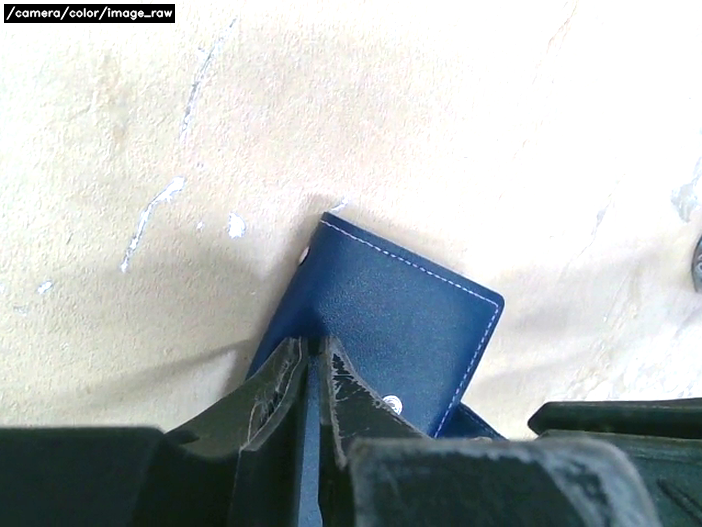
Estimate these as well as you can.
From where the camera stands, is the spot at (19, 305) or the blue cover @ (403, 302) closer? The spot at (19, 305) is the nearer one.
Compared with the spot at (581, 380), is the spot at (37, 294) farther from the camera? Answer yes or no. no
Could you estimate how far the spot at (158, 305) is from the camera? 5.4 inches or so.
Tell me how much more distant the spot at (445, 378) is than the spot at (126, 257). The gap is 1.7 inches.
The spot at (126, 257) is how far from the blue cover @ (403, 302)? About 3.4 inches, straight-line.
